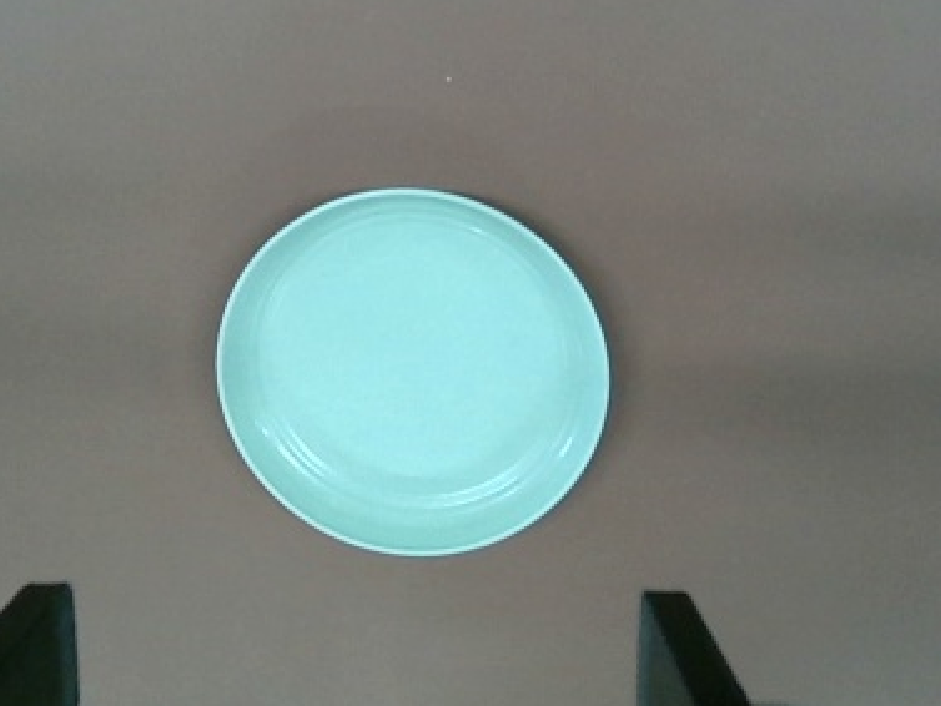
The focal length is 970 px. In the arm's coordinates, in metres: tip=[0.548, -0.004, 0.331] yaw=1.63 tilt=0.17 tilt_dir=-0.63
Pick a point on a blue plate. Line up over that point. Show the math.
Blue plate: at (415, 350)
Going straight down, the gripper lands at: (472, 223)
Error right in the image ≈ -0.030 m
Error up in the image ≈ -0.069 m
Image right, in the arm's axes = (cos(yaw), sin(yaw)) = (cos(1.63), sin(1.63)) = (-0.059, 0.998)
Image up, in the arm's axes = (-sin(yaw), cos(yaw)) = (-0.998, -0.059)
Move = error right · image right + error up · image up = -0.030 · (-0.059, 0.998) + (-0.069) · (-0.998, -0.059) = (0.071, -0.026) m
New position = tip + move = (0.548, -0.004) + (0.071, -0.026) = (0.619, -0.030) m
Distance to move = √(0.071² + (-0.026)²) = 0.076 m
Already lined up (within 0.02 m)? 0.076 ≥ 0.02, so no
